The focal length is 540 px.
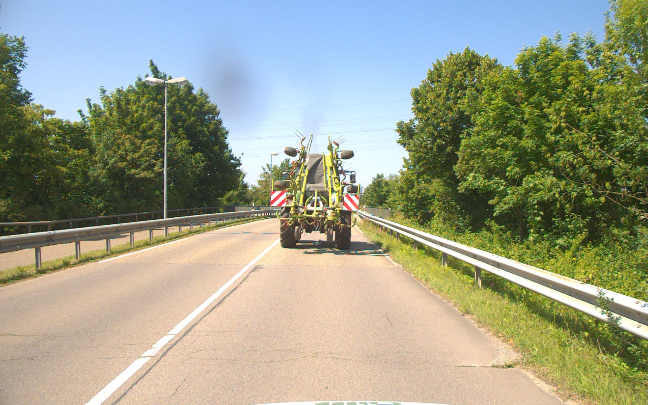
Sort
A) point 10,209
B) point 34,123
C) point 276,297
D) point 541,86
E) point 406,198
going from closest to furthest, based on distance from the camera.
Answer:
point 276,297
point 541,86
point 10,209
point 34,123
point 406,198

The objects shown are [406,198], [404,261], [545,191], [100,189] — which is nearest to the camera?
[404,261]

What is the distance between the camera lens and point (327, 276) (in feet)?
37.0

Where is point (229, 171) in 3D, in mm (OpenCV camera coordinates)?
(-9128, -2394, 49969)

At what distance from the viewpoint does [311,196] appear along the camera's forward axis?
16687mm

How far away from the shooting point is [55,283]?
9928mm

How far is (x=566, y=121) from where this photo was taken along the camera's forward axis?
58.4 feet

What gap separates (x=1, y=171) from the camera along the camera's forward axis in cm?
2193

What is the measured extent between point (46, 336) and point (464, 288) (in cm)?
615

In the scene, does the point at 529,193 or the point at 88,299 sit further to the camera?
the point at 529,193

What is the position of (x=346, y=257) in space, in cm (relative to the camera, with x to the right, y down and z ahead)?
(48, 155, 1534)

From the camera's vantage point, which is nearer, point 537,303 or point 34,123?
point 537,303

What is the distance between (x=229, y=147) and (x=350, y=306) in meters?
44.0

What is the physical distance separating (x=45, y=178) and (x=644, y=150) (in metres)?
26.7

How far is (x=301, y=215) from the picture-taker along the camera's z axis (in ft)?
51.5

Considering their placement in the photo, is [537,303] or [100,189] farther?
[100,189]

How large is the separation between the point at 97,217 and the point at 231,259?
52.1 ft

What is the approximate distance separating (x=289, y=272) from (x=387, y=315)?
4.50 m

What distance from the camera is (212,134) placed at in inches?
1906

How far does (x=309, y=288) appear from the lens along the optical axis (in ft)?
31.5

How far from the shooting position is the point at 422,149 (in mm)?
26187

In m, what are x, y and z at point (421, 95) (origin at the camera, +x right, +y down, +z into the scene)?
(4.59, -4.92, 27.12)

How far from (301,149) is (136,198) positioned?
20.7 m
